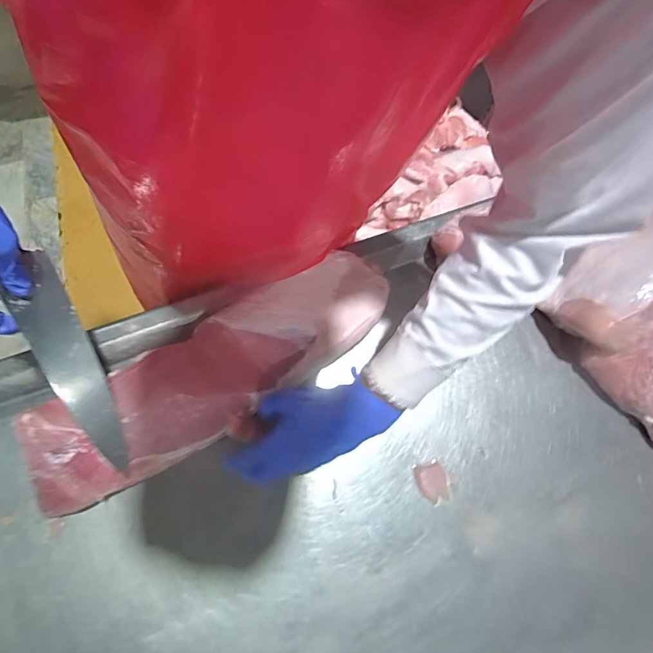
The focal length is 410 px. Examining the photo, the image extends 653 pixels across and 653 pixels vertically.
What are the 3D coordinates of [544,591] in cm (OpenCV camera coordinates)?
(24.8, 30.3, 50.7)

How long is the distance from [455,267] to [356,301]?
0.504ft

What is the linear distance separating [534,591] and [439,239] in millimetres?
439

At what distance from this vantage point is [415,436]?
0.543 meters

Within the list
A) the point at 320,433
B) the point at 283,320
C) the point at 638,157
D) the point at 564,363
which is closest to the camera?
the point at 638,157

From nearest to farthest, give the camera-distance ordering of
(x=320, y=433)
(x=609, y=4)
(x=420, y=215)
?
(x=609, y=4) < (x=320, y=433) < (x=420, y=215)

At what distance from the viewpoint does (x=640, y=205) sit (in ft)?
0.952

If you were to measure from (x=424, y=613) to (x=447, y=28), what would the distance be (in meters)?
0.551

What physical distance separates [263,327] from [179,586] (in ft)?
0.970

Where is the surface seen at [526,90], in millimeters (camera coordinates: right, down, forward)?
(131, -157, 270)

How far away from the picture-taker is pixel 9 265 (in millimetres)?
325

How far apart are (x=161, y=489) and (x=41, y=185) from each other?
1.624 metres

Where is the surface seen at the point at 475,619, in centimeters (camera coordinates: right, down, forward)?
(16.4, 32.5, 49.1)

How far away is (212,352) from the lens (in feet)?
1.561

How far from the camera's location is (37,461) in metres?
0.419

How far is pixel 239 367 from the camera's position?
1.563 ft

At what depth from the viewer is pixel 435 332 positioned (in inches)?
14.63

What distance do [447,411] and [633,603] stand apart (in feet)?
0.927

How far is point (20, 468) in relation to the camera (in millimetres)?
475

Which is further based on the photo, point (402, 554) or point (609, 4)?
point (402, 554)

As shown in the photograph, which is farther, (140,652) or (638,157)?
(140,652)

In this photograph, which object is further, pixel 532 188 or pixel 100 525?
pixel 100 525

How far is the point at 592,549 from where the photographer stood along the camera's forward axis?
0.527 metres
